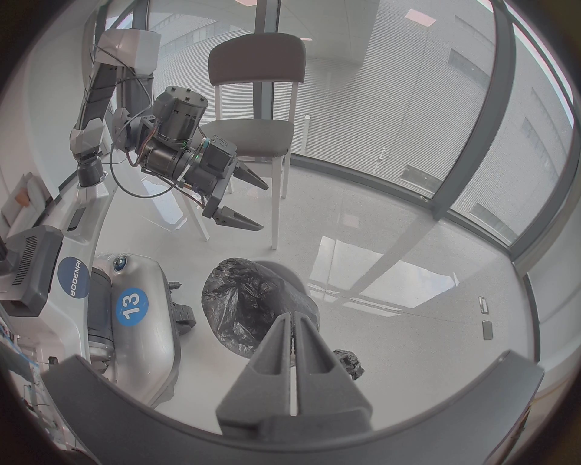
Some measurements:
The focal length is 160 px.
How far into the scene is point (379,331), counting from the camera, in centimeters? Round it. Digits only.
48
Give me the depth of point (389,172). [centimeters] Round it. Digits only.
104
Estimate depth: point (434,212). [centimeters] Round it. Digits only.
97
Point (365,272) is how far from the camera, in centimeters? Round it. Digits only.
65
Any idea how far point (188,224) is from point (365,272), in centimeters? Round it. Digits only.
90
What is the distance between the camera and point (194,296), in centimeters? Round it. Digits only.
52
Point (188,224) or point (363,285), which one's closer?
point (363,285)
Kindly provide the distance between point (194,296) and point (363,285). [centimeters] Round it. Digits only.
68
